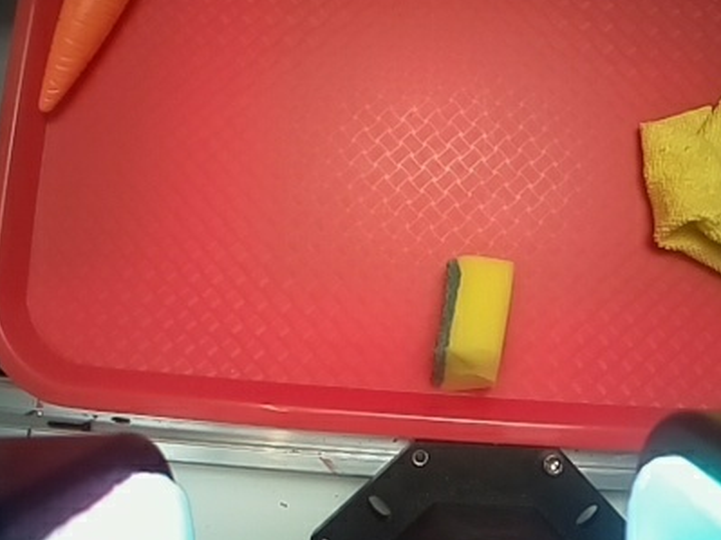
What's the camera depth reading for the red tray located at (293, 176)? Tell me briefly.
About 0.305 m.
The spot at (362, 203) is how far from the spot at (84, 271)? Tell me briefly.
About 0.147 m, straight-line.
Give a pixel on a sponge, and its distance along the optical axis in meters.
(477, 322), 0.248 m
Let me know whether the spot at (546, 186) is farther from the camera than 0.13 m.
Yes.
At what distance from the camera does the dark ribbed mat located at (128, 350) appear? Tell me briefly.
This image doesn't seem to have a dark ribbed mat in it.
